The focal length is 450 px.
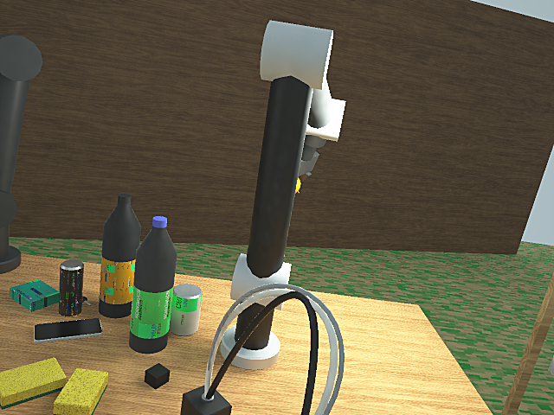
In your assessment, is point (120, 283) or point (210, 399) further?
point (120, 283)

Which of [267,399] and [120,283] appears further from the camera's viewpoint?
[120,283]

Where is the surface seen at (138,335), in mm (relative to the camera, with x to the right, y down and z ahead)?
(-311, 288, 1013)

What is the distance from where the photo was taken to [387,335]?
1.276m

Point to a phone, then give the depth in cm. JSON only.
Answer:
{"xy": [67, 330], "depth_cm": 104.4}

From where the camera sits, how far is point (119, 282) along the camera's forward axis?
1109 millimetres

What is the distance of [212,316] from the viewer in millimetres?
1222

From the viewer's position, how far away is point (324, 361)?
1.106m

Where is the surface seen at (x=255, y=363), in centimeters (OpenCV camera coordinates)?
(-4.8, 35.2, 102.1)

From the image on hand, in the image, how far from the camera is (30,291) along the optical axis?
44.84 inches

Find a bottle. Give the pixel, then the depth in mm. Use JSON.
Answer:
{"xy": [119, 259], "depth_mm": 1090}

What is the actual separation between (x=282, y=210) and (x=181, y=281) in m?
0.583

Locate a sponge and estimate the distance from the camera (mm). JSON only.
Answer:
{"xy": [30, 382], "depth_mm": 844}

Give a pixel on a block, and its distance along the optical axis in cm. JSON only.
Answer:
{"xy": [157, 376], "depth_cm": 91.8}

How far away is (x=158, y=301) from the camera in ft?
3.254

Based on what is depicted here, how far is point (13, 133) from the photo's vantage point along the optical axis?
46.55 inches

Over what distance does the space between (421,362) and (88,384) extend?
2.615 ft

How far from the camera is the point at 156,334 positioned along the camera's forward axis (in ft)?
3.334

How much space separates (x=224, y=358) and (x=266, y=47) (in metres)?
0.687

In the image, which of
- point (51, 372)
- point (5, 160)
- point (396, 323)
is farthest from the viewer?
point (396, 323)

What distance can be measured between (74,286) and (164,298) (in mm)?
253
